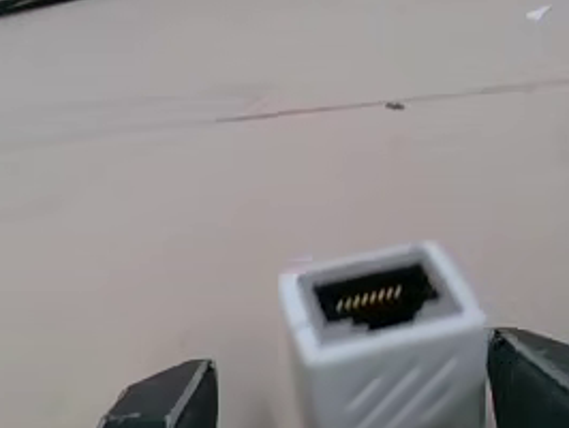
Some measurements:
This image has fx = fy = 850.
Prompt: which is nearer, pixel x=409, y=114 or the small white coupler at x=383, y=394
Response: the small white coupler at x=383, y=394

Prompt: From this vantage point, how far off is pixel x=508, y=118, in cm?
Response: about 20.1 centimetres

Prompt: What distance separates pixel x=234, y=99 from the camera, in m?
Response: about 0.239 metres

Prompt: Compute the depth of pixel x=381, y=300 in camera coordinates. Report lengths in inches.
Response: about 4.3 inches

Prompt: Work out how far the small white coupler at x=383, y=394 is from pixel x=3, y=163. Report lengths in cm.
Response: about 15.6 centimetres

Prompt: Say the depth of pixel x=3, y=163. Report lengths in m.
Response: about 0.224 metres

